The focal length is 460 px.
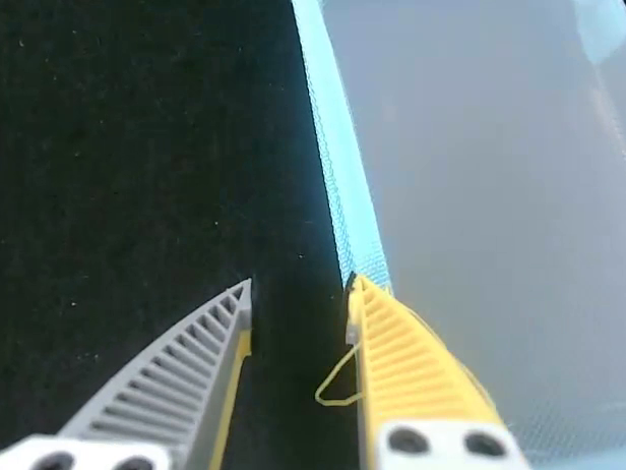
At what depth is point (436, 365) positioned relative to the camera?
3.74 inches

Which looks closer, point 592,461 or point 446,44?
point 592,461

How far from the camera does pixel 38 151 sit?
17.2 cm

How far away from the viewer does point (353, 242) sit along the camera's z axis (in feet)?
0.50

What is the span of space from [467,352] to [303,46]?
0.420ft

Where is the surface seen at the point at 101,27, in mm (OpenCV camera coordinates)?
(-87, -85, 188)

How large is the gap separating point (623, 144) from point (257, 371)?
15.9cm

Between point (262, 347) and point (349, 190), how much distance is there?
0.203ft

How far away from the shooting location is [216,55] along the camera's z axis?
0.618 ft

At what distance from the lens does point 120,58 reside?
185mm

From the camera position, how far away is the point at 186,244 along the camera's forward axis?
6.55 inches

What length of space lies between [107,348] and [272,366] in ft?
0.18

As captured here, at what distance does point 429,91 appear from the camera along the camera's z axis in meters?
0.18

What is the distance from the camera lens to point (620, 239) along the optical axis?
0.17 meters

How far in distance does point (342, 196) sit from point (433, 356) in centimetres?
7.4

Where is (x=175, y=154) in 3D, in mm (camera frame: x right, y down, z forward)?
(-53, -31, 176)

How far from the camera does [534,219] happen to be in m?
0.17

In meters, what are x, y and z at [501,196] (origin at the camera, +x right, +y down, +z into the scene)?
(0.069, -0.014, 0.170)

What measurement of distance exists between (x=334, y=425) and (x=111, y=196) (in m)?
0.11

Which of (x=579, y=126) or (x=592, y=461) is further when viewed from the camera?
(x=579, y=126)
